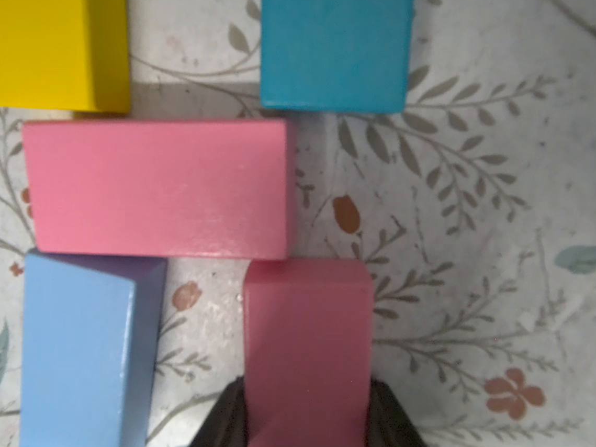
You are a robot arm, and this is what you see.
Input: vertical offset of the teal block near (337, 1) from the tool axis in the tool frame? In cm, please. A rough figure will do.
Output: 9 centimetres up
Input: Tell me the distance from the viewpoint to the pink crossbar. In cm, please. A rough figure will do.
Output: 8 centimetres
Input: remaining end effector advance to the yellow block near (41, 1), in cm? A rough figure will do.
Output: 2 centimetres
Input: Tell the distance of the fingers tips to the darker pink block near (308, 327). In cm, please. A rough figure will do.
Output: 3 centimetres
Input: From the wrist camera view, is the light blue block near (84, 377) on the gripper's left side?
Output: Yes
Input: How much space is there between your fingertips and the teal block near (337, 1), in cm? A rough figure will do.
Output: 9 centimetres
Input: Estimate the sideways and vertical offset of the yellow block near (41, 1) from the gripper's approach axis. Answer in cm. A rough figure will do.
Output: 6 centimetres left and 9 centimetres up
